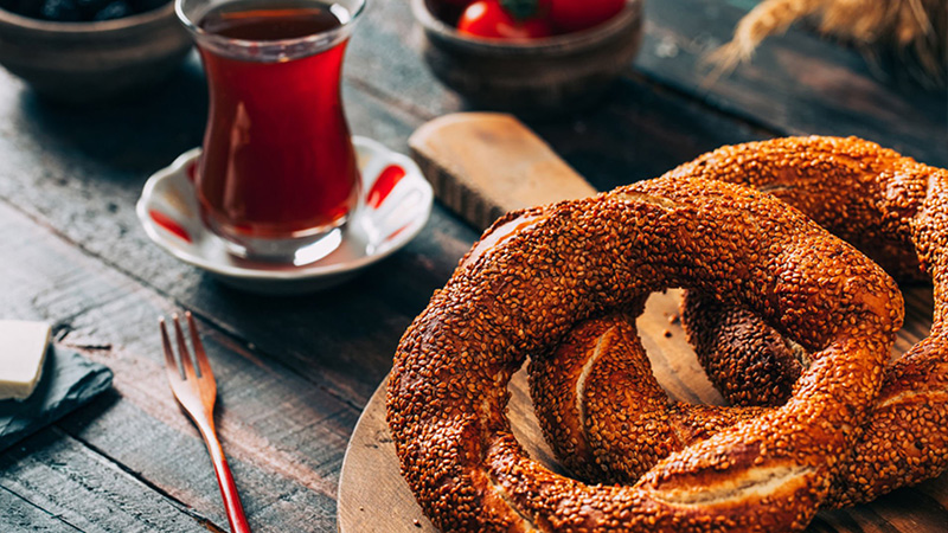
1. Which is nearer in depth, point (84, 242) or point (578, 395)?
point (578, 395)
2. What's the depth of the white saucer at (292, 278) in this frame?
531 millimeters
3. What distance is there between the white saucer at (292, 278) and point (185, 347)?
44 millimeters
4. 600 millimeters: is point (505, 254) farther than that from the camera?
no
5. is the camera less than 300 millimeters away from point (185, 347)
no
